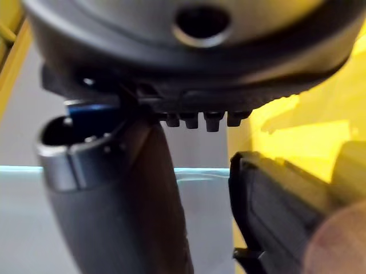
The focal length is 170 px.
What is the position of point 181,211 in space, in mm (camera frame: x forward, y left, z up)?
(82, 2, -35)

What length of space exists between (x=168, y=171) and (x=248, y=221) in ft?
0.26

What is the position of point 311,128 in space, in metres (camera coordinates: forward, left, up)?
(0.153, -0.111, 0.010)

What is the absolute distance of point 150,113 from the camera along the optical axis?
0.07m

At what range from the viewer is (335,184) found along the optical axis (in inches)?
3.70

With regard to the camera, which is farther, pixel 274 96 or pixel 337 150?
pixel 337 150

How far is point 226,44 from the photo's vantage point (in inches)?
1.79

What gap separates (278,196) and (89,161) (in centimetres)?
10.4

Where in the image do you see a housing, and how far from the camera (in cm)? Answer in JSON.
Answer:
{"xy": [274, 205], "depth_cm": 10.3}

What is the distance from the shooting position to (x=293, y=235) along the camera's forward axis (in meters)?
0.09

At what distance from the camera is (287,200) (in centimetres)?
9.8

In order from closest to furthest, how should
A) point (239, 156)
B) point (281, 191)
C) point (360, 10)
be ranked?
point (360, 10), point (281, 191), point (239, 156)

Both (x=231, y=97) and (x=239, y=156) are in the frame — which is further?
(x=239, y=156)

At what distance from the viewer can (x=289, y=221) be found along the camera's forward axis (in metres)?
0.09

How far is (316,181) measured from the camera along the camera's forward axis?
3.89 inches

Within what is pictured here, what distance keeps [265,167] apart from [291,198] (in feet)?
0.10

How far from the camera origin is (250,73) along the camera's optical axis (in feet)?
0.16
